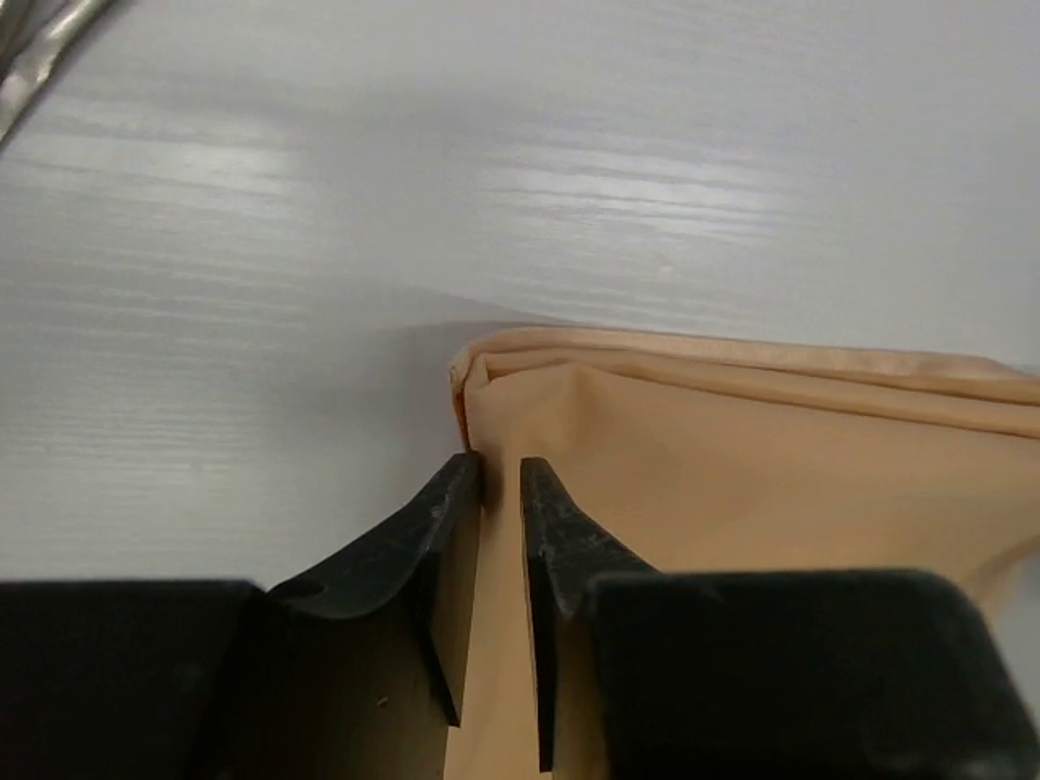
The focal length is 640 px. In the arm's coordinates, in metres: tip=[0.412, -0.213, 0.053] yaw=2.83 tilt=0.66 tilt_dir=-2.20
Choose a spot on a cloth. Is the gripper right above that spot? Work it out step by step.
Cloth: at (723, 455)
Where the gripper would land: (484, 441)
Gap right in the image ≈ 0.075 m
Gap up in the image ≈ -0.013 m
Image right, in the arm's axes = (cos(yaw), sin(yaw)) = (cos(2.83), sin(2.83)) = (-0.952, 0.307)
Image up, in the arm's axes = (-sin(yaw), cos(yaw)) = (-0.307, -0.952)
Move = gap right × image right + gap up × image up = 0.075 × (-0.952, 0.307) + (-0.013) × (-0.307, -0.952) = (-0.067, 0.035) m
New position = tip + move = (0.412, -0.213) + (-0.067, 0.035) = (0.345, -0.178) m
Length of the move = √((-0.067)² + 0.035²) = 0.076 m
Lined up (within 0.02 m)? 0.076 ≥ 0.02, so no
